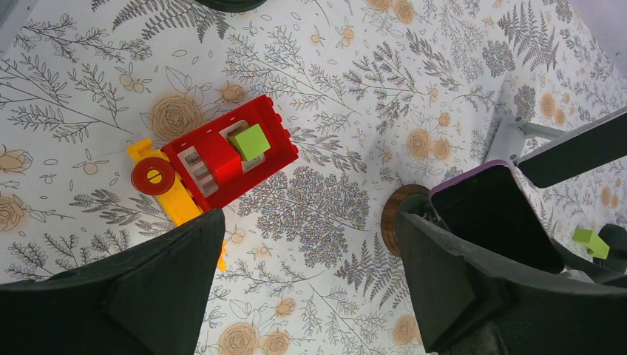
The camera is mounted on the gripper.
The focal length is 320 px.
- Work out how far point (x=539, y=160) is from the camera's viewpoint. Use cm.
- 39.4cm
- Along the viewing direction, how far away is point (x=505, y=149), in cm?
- 46.3cm
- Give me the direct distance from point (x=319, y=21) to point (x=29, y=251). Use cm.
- 32.6cm
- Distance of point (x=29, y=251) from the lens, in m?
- 0.238m
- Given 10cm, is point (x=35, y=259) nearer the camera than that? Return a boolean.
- false
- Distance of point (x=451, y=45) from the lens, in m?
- 0.416m
